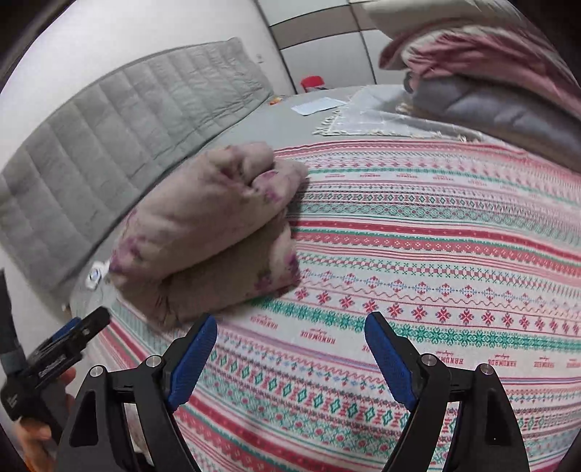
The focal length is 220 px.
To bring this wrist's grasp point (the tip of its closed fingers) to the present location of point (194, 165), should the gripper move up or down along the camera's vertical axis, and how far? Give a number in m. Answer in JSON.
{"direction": "up", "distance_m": 0.117}

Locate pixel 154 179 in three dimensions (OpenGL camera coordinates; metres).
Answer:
(-0.589, 0.297, -0.783)

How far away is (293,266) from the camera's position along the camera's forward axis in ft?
0.874

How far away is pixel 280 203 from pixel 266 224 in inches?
1.23

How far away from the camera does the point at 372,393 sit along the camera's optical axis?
0.576ft

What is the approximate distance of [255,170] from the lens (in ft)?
0.788

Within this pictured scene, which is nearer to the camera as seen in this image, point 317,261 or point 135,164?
point 317,261

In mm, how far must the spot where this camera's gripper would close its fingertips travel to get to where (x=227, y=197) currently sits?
117

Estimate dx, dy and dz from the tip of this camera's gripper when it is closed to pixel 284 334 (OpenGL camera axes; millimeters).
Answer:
(-11, -62, -119)

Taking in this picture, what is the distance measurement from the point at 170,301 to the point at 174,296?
0.011 meters

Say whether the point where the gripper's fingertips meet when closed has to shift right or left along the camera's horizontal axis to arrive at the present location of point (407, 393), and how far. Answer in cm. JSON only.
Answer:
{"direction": "right", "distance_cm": 3.9}

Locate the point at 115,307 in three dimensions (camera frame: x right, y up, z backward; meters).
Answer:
(-0.394, -0.127, -0.367)

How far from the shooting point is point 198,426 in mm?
187

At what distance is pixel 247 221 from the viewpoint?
0.219 m

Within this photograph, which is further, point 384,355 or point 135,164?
point 135,164

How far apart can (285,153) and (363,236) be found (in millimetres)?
382

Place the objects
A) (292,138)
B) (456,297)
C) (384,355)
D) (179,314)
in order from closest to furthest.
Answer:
(384,355), (456,297), (179,314), (292,138)

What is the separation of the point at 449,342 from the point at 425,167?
1.083 feet

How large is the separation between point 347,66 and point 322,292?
2.054 m

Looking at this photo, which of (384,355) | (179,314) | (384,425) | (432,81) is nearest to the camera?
(384,355)

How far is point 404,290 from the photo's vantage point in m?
0.235

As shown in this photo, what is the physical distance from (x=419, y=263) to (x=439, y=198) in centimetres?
13.8

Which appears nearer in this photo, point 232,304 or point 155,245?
point 155,245

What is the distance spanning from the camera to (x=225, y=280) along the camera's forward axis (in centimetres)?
26.6

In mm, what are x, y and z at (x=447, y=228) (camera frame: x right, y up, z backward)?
(220, 30, -263)

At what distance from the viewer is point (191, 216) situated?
19.2 centimetres

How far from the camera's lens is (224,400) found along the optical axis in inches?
8.20
